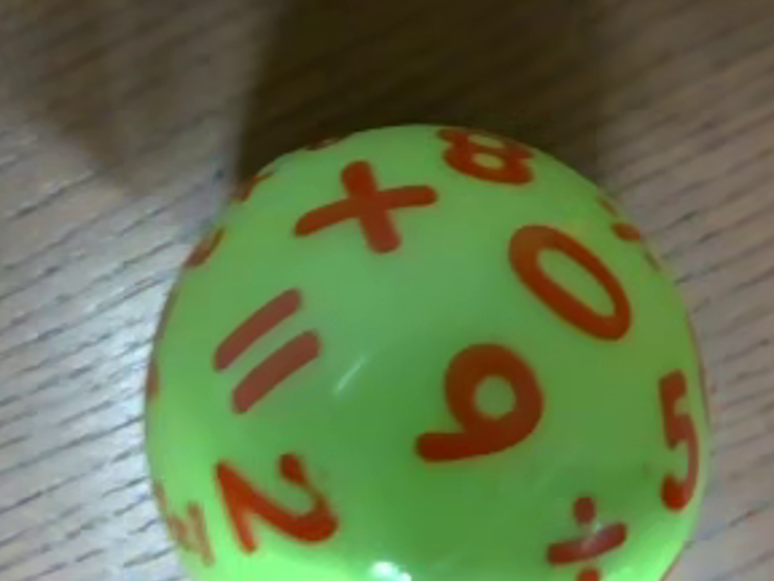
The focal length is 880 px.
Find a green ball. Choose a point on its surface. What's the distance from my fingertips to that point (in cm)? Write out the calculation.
Where the fingertips would meet: at (371, 567), depth ≈ 9.5 cm
Green ball: at (425, 412), depth ≈ 7.5 cm
Ahead = object depth - fingertip depth = 7.5 - 9.5 = -2.0 cm
Right of the fingertips ≈ 0.5 cm
Down from the fingertips ≈ -2.1 cm
Straight-line distance = √(ahead² + right² + down²) = √((-2.0)² + 0.5² + (-2.1)²) = 2.9 cm
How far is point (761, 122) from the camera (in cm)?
13.0
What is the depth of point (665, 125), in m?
0.130
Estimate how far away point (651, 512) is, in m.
0.081
